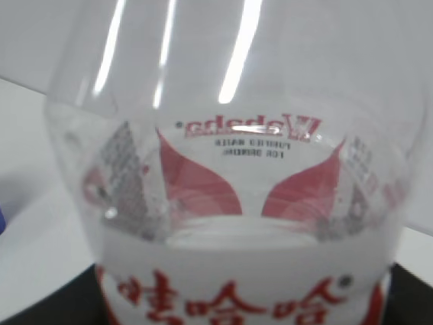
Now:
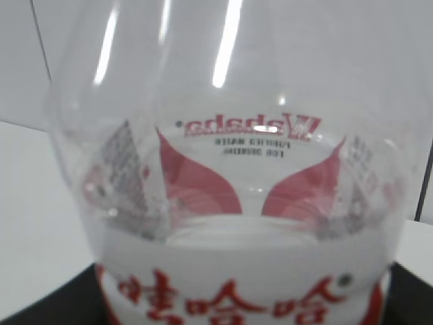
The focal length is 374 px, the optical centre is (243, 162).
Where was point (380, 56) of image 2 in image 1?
[376, 112]
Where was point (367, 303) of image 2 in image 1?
on the gripper
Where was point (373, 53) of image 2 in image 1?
[371, 109]
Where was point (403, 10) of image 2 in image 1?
[395, 85]
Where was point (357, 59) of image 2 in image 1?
[359, 110]
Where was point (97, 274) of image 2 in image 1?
on the gripper
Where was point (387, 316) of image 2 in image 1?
on the gripper
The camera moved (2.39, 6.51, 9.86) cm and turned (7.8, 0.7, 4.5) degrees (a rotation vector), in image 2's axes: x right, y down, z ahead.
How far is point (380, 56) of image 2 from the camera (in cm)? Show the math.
Same point in image 1: (376, 112)
Lens distortion: small
Without the rotation = (376, 112) rotated by (-7.8, -0.7, -4.5) degrees = (367, 153)
Shift in y = 153 - 56 = 97 px
Pixels from centre = 153 - 162 = -9 px
Depth = (focal length * move down - pixels from centre * move ahead) / shift = (374 * 6.51 - (-9) * 9.86) / 97 = (2434.74 - (-88.74)) / 97 = 2523.48 / 97 = 26.0 cm
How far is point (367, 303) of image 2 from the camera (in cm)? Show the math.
Same point in image 1: it moves with the camera, so can't triangulate
Depth ~ 7.5 cm
